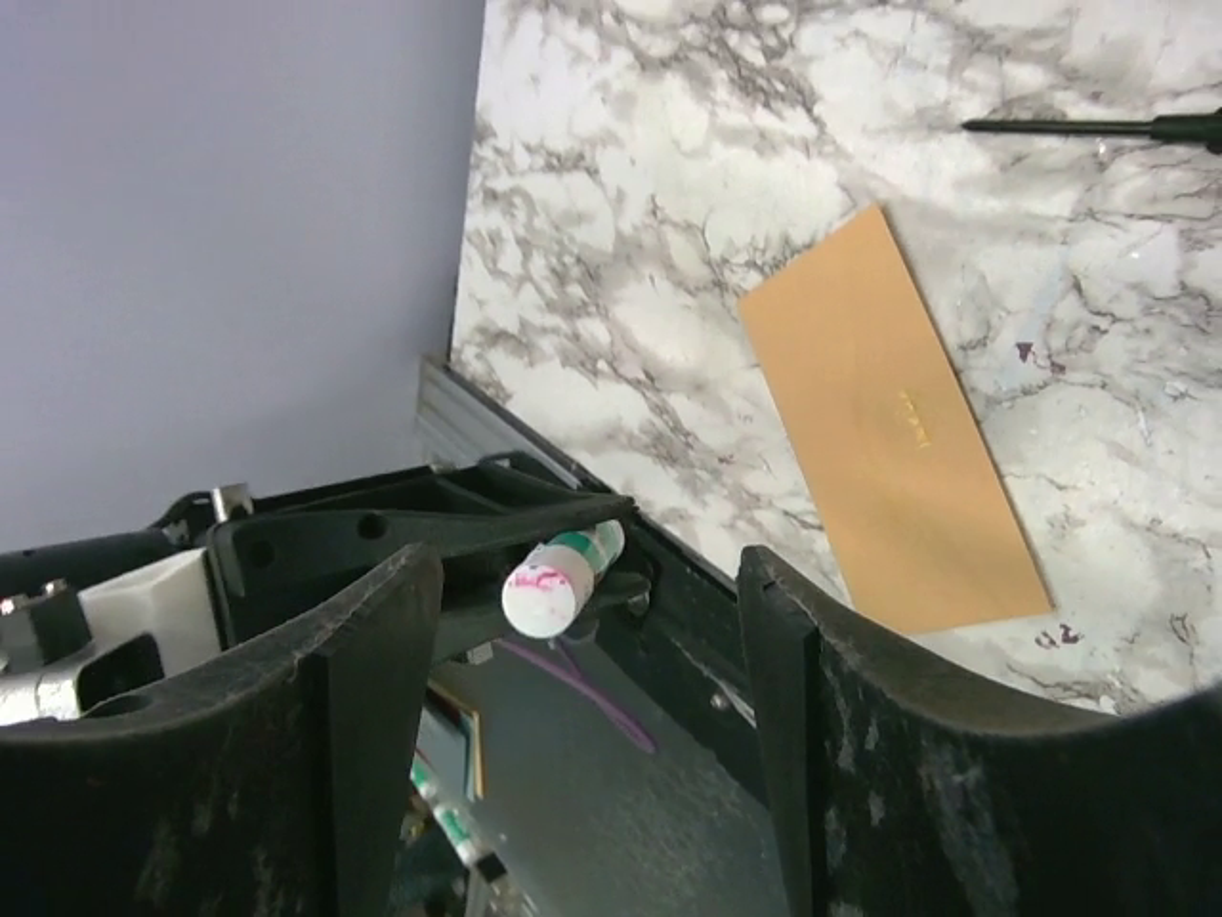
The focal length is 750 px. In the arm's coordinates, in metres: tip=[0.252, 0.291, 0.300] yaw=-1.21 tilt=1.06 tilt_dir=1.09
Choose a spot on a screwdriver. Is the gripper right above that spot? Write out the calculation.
Screwdriver: at (1169, 128)
Where the gripper would land: (1097, 432)
Offset right in the image: about 0.020 m
Offset up in the image: about 0.122 m
Image right, in the arm's axes = (cos(yaw), sin(yaw)) = (cos(-1.21), sin(-1.21)) = (0.353, -0.936)
Image up, in the arm's axes = (-sin(yaw), cos(yaw)) = (0.936, 0.353)
Move = offset right * image right + offset up * image up = 0.020 * (0.353, -0.936) + 0.122 * (0.936, 0.353) = (0.121, 0.024) m
New position = tip + move = (0.252, 0.291) + (0.121, 0.024) = (0.373, 0.315) m
Length of the move = sqrt(0.121^2 + 0.024^2) = 0.123 m
Lined up (within 0.02 m)? 0.123 >= 0.02, so no
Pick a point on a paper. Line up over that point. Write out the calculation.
Paper: at (888, 447)
Where the gripper would land: (1097, 432)
Offset right in the image: about -0.099 m
Offset up in the image: about -0.016 m
Image right, in the arm's axes = (cos(yaw), sin(yaw)) = (cos(-1.21), sin(-1.21)) = (0.353, -0.936)
Image up, in the arm's axes = (-sin(yaw), cos(yaw)) = (0.936, 0.353)
Move = offset right * image right + offset up * image up = -0.099 * (0.353, -0.936) + (-0.016) * (0.936, 0.353) = (-0.050, 0.087) m
New position = tip + move = (0.252, 0.291) + (-0.050, 0.087) = (0.202, 0.378) m
Length of the move = sqrt((-0.050)^2 + 0.087^2) = 0.100 m
Already lined up (within 0.02 m)? 0.100 >= 0.02, so no
